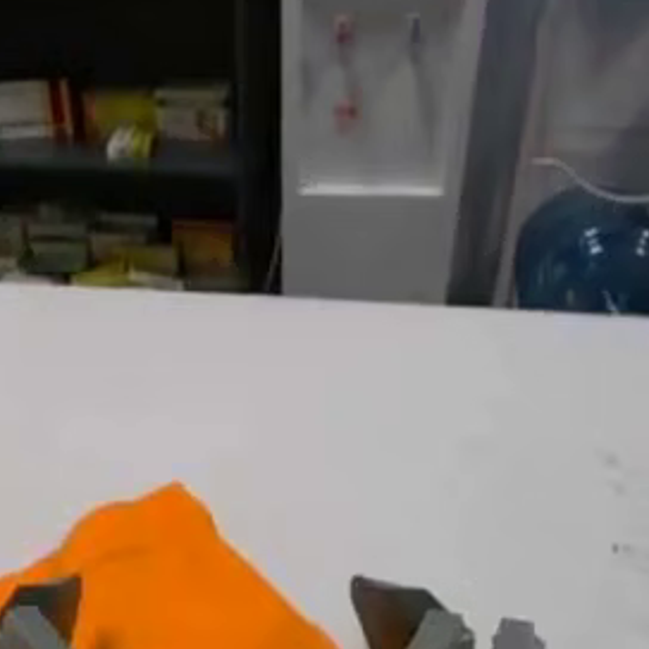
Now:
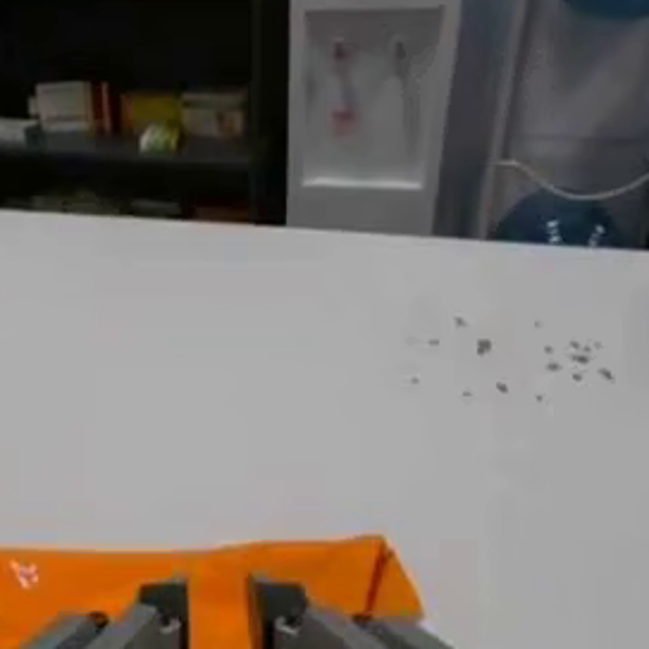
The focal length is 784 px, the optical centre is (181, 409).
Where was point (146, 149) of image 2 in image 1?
[115, 157]
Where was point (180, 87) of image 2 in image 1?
[152, 82]
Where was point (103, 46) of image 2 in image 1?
[61, 38]
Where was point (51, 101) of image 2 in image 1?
[3, 103]
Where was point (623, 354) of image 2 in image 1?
out of view
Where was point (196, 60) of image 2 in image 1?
[169, 52]
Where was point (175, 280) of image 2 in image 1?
[160, 418]
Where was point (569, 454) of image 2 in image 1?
out of view
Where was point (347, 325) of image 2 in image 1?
[490, 524]
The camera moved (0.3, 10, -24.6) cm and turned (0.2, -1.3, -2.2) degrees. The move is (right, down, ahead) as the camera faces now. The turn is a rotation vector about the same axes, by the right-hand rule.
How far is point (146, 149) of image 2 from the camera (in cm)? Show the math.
In image 1: (115, 157)
Lens distortion: small
Corrected for the turn = (115, 157) rotated by (-0.2, 1.3, 2.2) degrees = (143, 158)
Disparity in y = 158 - 149 = 9 px, too small to triangulate
Depth ~ 175.5 cm
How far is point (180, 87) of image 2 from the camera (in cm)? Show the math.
In image 1: (152, 82)
Lens distortion: small
Corrected for the turn = (152, 82) rotated by (-0.2, 1.3, 2.2) degrees = (182, 85)
Disparity in x = 182 - 180 = 2 px, too small to triangulate
Depth ~ 189.3 cm
